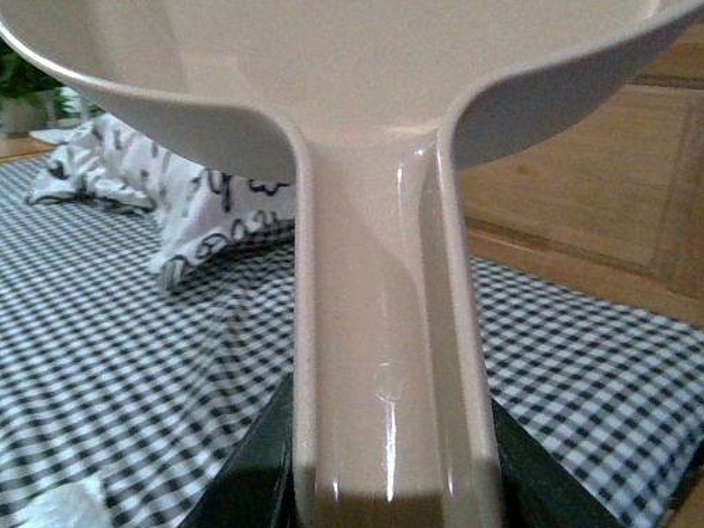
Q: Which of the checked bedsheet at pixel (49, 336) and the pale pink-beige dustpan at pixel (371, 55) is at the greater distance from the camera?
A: checked bedsheet
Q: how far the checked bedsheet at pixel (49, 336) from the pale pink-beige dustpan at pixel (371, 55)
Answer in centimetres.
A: 57.0
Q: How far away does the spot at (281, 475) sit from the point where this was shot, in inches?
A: 2.8
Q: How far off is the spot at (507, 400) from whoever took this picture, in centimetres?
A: 50.9
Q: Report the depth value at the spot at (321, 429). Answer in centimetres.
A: 8.1
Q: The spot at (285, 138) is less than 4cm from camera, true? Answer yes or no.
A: No
